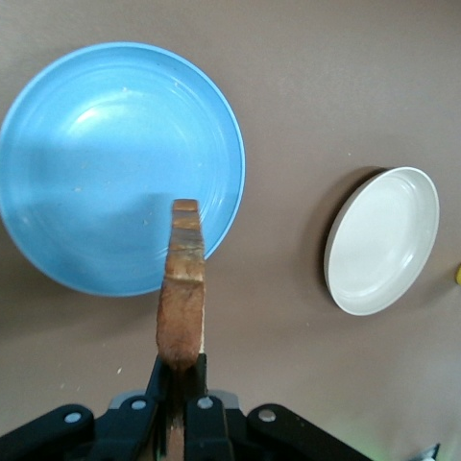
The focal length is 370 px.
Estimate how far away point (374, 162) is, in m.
0.456
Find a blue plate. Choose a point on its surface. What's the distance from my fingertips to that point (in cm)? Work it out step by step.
Where the fingertips would meet: at (180, 375), depth ≈ 16.4 cm
Blue plate: at (120, 132), depth ≈ 29.9 cm
Ahead = object depth - fingertip depth = 29.9 - 16.4 = 13.5 cm
Right of the fingertips ≈ -5.7 cm
Down from the fingertips ≈ -14.5 cm
Straight-line distance = sqrt(ahead^2 + right^2 + down^2) = sqrt(13.5^2 + (-5.7)^2 + (-14.5)^2) = 20.6 cm
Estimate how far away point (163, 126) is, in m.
0.314
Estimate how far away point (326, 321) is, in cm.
51.2
